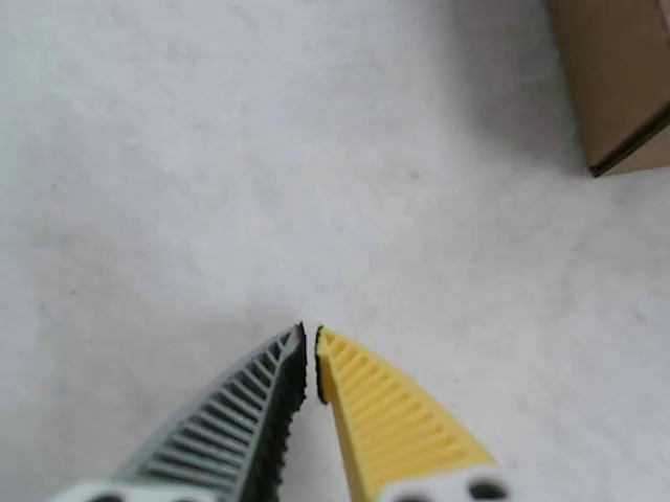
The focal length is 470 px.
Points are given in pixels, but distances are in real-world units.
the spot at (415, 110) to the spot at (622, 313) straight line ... 10.6 centimetres
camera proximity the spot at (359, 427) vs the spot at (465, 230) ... the spot at (359, 427)
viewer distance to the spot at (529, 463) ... 16.3 centimetres
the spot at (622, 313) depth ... 16.7 centimetres
